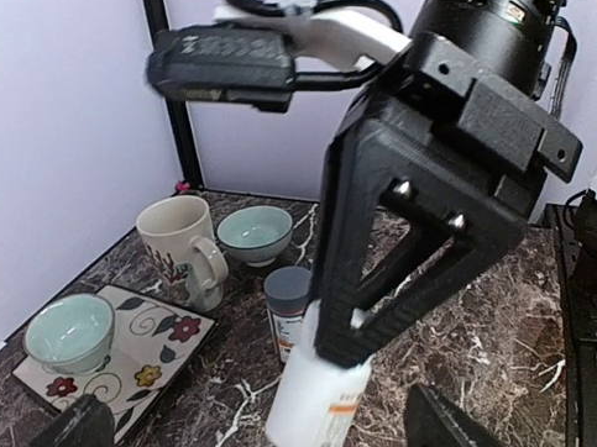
To slide the mug toward the white bottle near (317,399), which way do I push it, left or right, from the camera's view? Format: JSON
=> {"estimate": "right"}
Is it accurate to tell a viewer of this photo that the white bottle near (317,399) sits on the right side of the mug? Format: JSON
=> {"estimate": "yes"}
Dragging both straight at the camera, does the white bottle near (317,399) reach it after the mug? Format: JSON
=> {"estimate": "no"}
